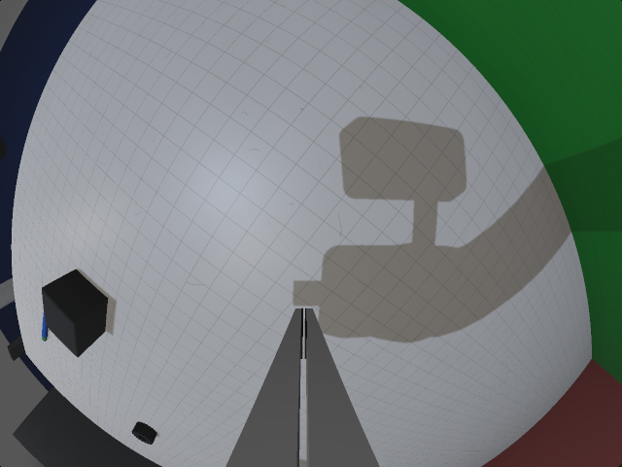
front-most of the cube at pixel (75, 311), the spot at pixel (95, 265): The cube at pixel (75, 311).
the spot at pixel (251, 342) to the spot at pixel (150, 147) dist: 16 cm.
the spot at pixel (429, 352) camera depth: 17 cm.
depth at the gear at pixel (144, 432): 19 cm.
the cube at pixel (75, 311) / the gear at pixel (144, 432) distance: 23 cm.
